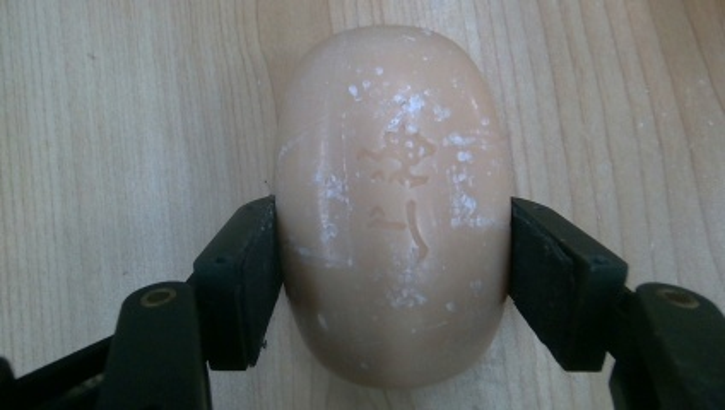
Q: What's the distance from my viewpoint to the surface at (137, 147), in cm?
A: 11.1
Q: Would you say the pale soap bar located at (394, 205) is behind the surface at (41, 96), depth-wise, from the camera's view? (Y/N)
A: N.
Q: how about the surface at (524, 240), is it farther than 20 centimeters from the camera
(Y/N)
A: N.
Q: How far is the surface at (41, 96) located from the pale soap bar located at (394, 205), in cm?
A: 11.6
